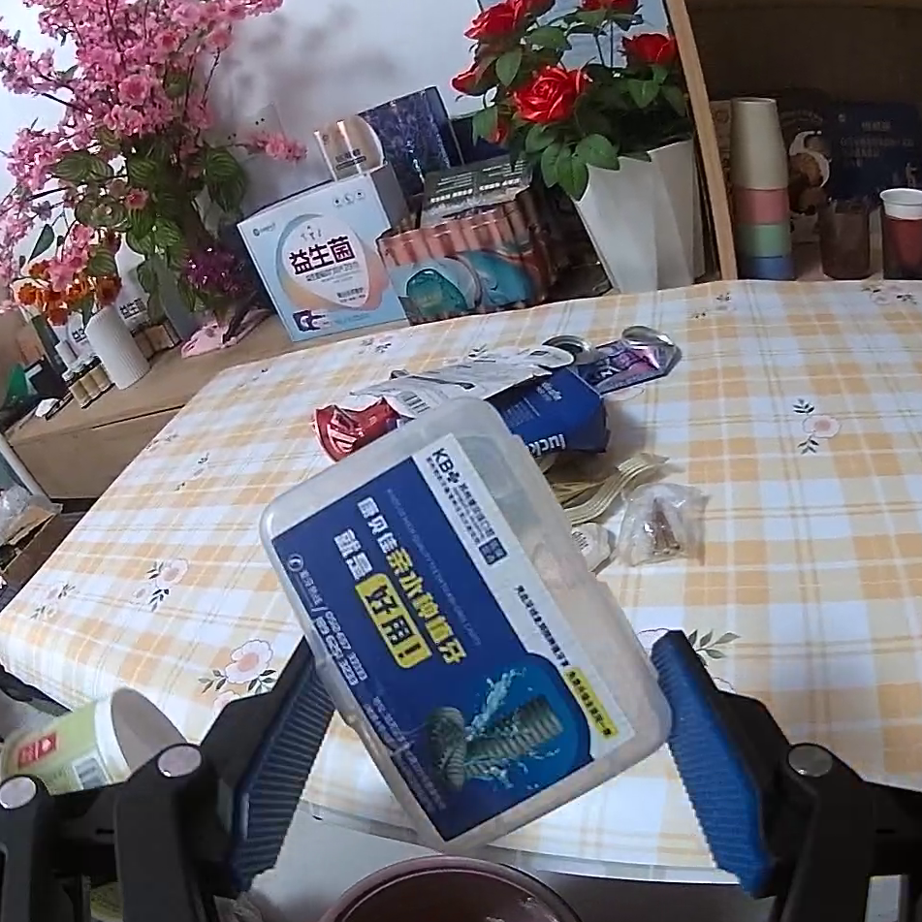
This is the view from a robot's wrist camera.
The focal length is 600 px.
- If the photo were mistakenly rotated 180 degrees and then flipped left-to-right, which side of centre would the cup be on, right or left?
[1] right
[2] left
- [2] left
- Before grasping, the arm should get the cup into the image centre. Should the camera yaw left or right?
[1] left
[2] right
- [1] left
